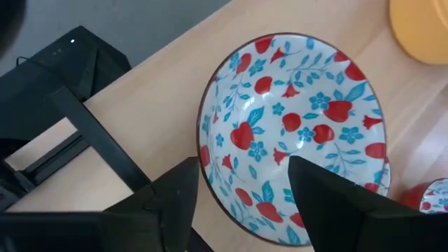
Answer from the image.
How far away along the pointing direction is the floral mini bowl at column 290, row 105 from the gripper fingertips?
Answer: 0.065 m
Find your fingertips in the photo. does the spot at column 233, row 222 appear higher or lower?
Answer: Lower
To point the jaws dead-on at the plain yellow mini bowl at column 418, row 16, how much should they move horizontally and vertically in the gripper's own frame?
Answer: Right: 0.160 m, up: 0.081 m
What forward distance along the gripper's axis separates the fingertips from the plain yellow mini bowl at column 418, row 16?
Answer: 0.123 m
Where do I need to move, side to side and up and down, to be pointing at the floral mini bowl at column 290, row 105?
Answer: Right: 0.037 m, up: 0.015 m
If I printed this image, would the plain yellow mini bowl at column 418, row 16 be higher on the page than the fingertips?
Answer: Yes
